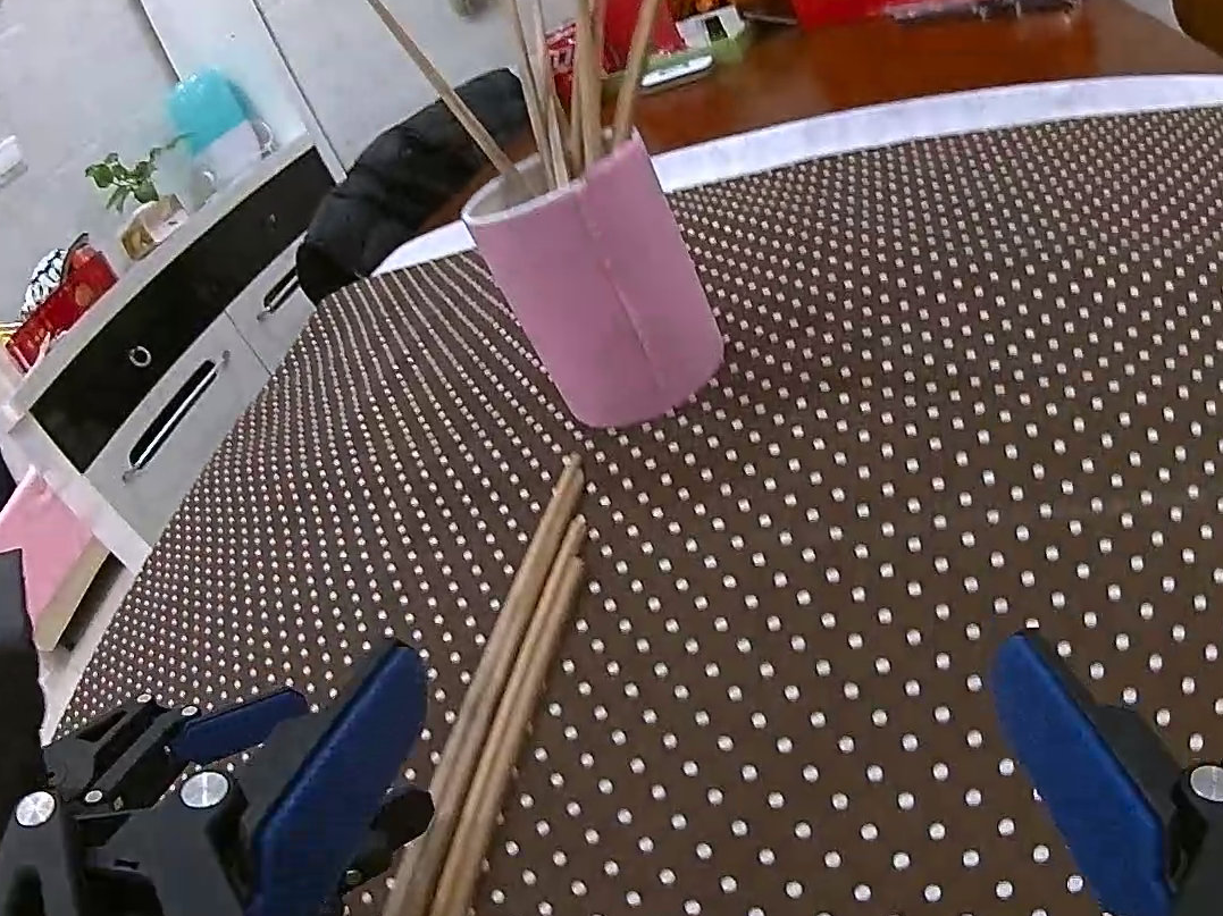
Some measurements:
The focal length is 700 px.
Does the pink cup @ (591,261) or the dark jacket @ (426,158) sit farther from the camera? the dark jacket
20 cm: is the pink cup @ (591,261) wider than that? Reply YES or NO. NO
Estimate the camera's range to the brown dotted placemat @ (1164,394). about 21.3 cm
